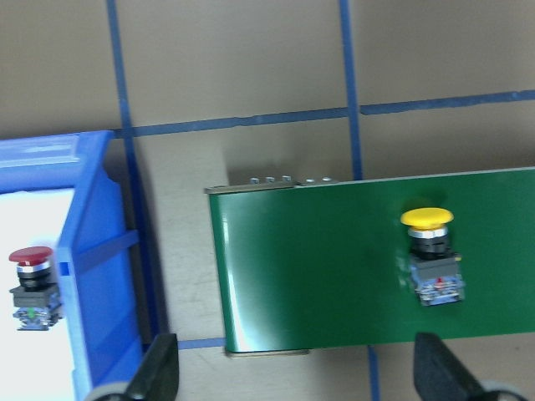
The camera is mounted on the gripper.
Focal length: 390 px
Move the jaws to point at the yellow button seen at 422,219: how far each way? (in centimetres) Round it. Answer in a sentence.

To line the gripper up with the yellow button seen at 422,219, it should move 12 centimetres right and 2 centimetres up.

To grab the red button seen at 34,255, do I steer left or right? Answer in a sentence.

From the hand's current position, the red button seen at 34,255 is to the left.

Forward gap along the approach axis between gripper tips and the yellow button seen at 422,219? (in centimetres) Round it. Answer in a sentence.

In the gripper's forward direction, the gap from the tips to the yellow button seen at 422,219 measures 18 centimetres.

